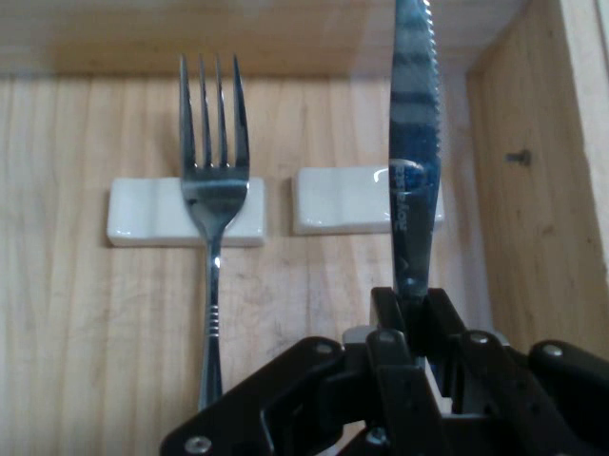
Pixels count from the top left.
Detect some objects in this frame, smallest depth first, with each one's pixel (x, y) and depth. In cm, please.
1. metal screw: [551, 350]; 13.5 cm
2. metal screw: [322, 348]; 13.7 cm
3. metal screw: [477, 337]; 13.8 cm
4. metal screw: [384, 336]; 13.8 cm
5. metal screw: [523, 158]; 26.4 cm
6. silver metal fork: [213, 195]; 27.2 cm
7. white ceramic cutlery rest: [143, 212]; 27.3 cm
8. white ceramic cutlery rest: [330, 200]; 28.2 cm

